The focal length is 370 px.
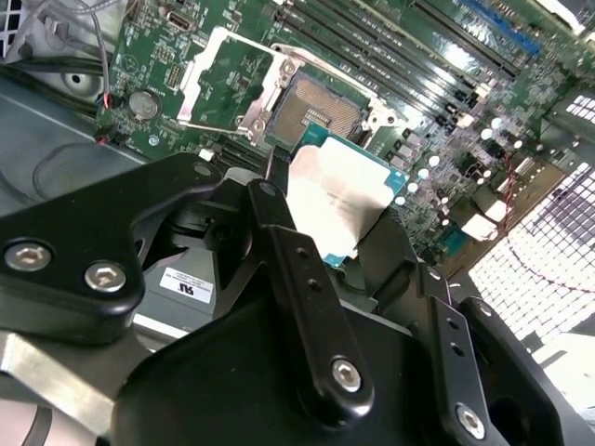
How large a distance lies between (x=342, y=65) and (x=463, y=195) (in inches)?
5.72

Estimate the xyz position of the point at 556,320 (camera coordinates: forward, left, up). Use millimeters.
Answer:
(215, -154, -59)

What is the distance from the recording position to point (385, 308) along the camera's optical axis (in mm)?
125

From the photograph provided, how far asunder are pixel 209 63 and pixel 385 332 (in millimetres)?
180

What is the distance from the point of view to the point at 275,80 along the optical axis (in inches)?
9.74

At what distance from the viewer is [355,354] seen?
0.068 metres

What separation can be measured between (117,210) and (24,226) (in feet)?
0.056

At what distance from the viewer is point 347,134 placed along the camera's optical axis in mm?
272

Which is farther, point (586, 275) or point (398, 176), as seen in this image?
point (586, 275)

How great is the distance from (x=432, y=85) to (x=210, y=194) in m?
0.209

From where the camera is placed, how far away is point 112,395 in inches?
2.28

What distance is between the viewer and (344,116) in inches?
10.47

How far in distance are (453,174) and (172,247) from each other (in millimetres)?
251

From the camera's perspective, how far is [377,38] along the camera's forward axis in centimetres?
23.9

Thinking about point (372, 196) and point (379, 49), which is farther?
point (379, 49)

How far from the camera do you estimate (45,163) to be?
22.3cm

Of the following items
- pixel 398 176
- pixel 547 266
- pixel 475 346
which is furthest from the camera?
pixel 547 266

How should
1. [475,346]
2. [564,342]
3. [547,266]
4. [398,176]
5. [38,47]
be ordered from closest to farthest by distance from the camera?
[475,346]
[398,176]
[564,342]
[547,266]
[38,47]

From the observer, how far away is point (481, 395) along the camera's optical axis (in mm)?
76

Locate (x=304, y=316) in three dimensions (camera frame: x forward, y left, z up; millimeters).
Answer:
(71, -1, -18)

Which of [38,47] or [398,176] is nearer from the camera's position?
[398,176]

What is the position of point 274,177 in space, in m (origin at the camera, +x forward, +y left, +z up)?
(0.126, 0.007, 0.015)

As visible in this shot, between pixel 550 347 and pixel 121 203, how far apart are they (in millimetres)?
227
